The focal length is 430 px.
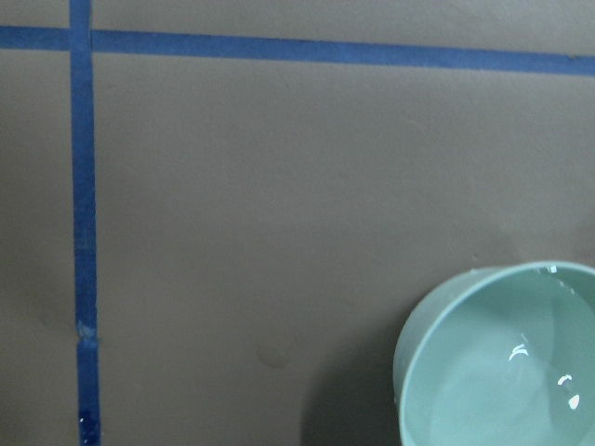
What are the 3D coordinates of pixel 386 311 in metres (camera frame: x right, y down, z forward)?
(0.044, 0.043, 0.214)

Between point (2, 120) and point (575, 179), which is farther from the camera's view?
point (575, 179)

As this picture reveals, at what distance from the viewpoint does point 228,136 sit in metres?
0.199

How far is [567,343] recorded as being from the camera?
21.1 cm

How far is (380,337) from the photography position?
0.705 ft

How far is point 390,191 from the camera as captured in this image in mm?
209

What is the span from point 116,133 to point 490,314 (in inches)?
7.71

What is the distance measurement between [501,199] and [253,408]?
0.160 m

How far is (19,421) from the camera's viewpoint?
7.92 inches

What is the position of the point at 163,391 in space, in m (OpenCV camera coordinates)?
(-0.064, 0.080, 0.207)

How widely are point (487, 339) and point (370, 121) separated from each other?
0.121 meters

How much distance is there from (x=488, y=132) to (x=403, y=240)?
0.067 m

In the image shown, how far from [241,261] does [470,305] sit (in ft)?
0.371

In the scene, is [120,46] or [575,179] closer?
[120,46]

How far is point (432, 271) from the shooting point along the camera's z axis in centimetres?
21.4

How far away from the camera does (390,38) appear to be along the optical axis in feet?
0.663

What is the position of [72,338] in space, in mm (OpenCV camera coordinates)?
(-105, 53, 200)

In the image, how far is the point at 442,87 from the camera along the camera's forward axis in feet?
0.678

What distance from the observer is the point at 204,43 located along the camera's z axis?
0.195m

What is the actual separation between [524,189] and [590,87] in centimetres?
6.0
